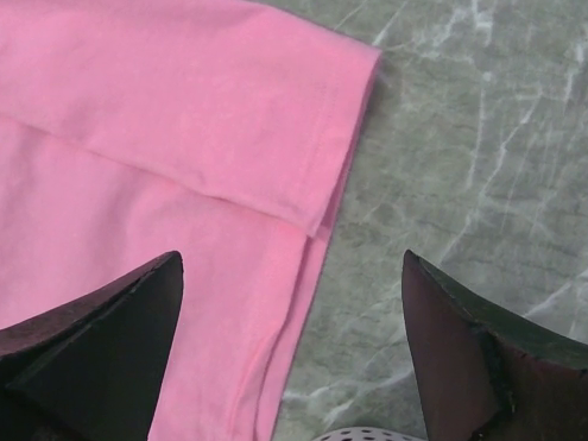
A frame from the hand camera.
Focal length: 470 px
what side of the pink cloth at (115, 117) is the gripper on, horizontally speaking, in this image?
right
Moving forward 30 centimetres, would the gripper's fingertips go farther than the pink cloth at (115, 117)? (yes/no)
yes
